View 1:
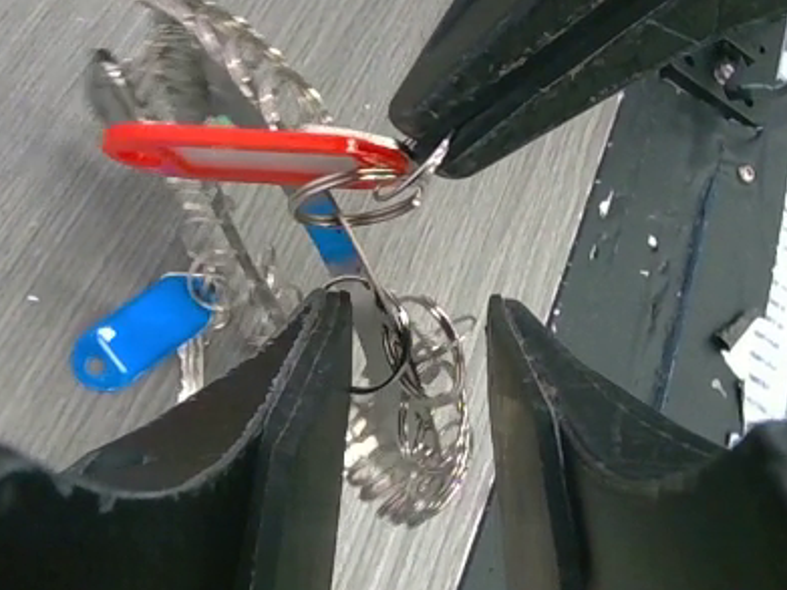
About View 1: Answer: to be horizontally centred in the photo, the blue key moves right.
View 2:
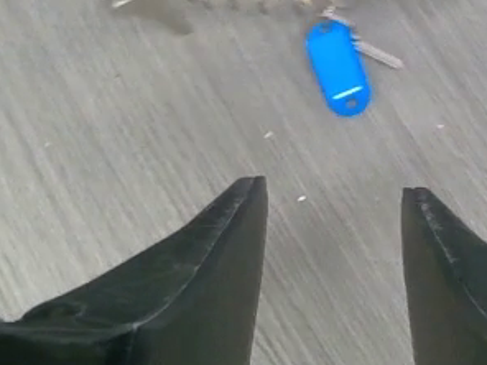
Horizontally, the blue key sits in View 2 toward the right.
